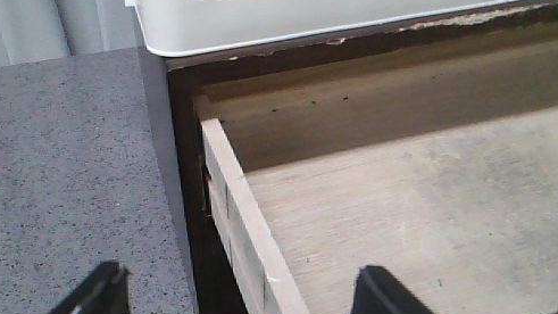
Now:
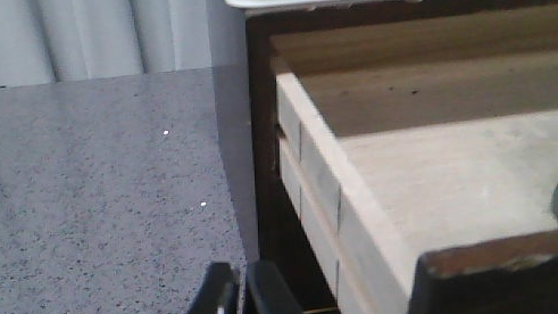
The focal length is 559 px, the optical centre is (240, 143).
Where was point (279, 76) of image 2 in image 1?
[204, 123]
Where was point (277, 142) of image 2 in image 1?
[206, 184]
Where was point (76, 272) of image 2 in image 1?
[12, 297]
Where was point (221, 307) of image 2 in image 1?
on the gripper
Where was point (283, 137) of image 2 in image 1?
[211, 181]
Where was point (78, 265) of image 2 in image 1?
[14, 289]
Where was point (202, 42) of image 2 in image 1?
[131, 22]
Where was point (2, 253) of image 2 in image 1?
out of view
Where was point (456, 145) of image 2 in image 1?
[380, 169]
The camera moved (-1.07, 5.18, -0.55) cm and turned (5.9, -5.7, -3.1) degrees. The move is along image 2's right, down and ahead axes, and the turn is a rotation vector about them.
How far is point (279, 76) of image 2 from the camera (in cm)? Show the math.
Match in image 1: (204, 123)
Lens distortion: small
Corrected for the turn = (204, 123) rotated by (-5.9, 5.7, 3.1) degrees = (259, 180)
Disparity in y = 180 - 76 = 104 px
Pixels from centre = 180 - 143 = 37 px
Depth = (focal length * move down - pixels from centre * move ahead) / disparity = (559 * 5.18 - 37 * (-0.55)) / 104 = (2895.62 - (-20.35)) / 104 = 2915.97 / 104 = 28.0 cm
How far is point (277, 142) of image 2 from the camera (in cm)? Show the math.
Match in image 1: (206, 184)
Lens distortion: small
Corrected for the turn = (206, 184) rotated by (-5.9, 5.7, 3.1) degrees = (258, 242)
Disparity in y = 242 - 142 = 100 px
Pixels from centre = 242 - 143 = 99 px
Depth = (focal length * move down - pixels from centre * move ahead) / disparity = (559 * 5.18 - 99 * (-0.55)) / 100 = (2895.62 - (-54.45)) / 100 = 2950.07 / 100 = 29.5 cm
